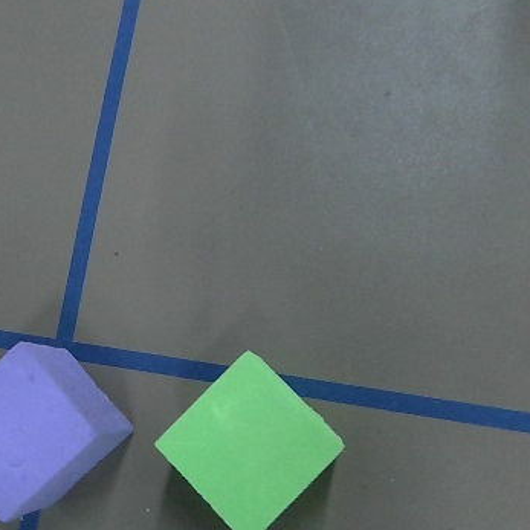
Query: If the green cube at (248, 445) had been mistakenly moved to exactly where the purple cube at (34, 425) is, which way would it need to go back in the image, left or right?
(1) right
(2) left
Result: 1
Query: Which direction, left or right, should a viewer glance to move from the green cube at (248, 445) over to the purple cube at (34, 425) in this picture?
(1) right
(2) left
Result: 2
